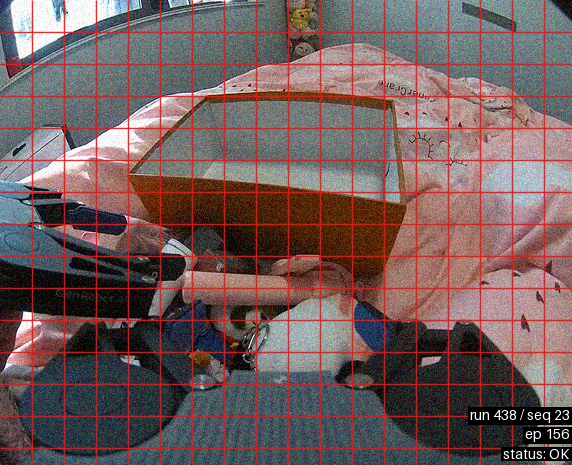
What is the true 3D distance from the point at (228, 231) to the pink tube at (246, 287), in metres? 0.090
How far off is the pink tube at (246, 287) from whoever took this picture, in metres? 0.228
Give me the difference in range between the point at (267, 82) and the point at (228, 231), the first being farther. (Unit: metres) 0.413
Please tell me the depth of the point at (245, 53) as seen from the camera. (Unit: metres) 1.645
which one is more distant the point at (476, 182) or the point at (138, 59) point at (138, 59)
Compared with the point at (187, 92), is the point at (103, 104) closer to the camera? yes
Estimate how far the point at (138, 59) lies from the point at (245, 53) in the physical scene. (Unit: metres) 0.863
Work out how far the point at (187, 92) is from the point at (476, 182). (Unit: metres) 1.700
